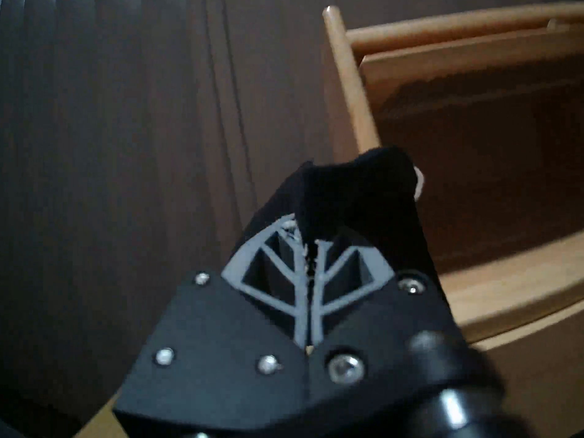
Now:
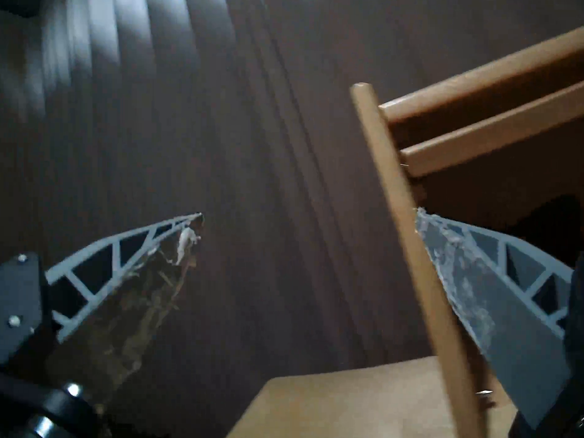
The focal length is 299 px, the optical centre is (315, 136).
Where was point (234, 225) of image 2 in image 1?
[146, 190]
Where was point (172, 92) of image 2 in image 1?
[104, 41]
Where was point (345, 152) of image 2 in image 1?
[274, 132]
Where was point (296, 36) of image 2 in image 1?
[246, 13]
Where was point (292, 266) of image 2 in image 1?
[203, 238]
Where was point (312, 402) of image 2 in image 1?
hidden
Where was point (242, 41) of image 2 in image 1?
[191, 4]
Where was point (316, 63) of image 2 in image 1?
[262, 43]
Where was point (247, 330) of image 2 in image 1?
[145, 301]
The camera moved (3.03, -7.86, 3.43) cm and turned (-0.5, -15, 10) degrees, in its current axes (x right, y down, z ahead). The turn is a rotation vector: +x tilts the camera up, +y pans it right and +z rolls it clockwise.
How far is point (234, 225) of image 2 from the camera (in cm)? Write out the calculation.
Match in image 1: (146, 190)
Lens distortion: too large to triangulate
Depth by eye ≈ 115.0 cm
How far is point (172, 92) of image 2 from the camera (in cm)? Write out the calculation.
Match in image 1: (104, 41)
Lens distortion: too large to triangulate
Depth by eye ≈ 131.1 cm
